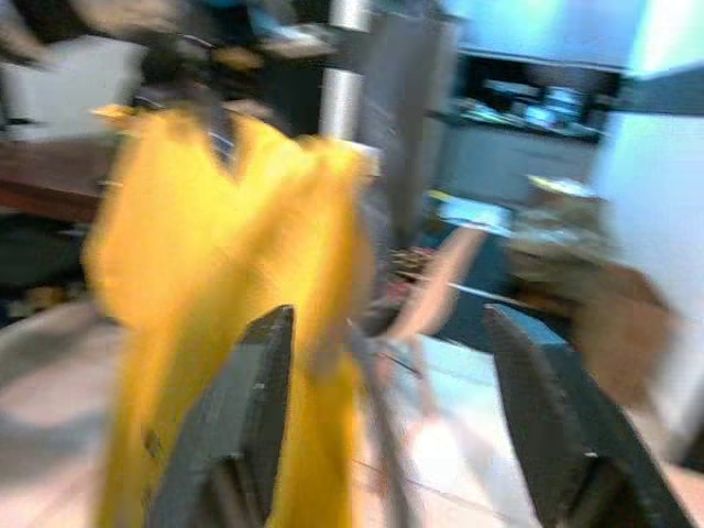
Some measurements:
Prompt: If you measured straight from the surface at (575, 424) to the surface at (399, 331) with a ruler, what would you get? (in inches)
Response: ~34.9 inches

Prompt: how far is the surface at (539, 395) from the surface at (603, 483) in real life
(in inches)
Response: ~0.7 inches

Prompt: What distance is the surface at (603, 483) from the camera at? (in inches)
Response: ~2.7 inches

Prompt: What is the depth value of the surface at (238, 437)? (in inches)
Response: ~2.7 inches

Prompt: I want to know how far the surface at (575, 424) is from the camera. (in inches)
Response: ~2.8 inches

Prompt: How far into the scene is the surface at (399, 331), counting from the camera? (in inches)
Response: ~37.3 inches

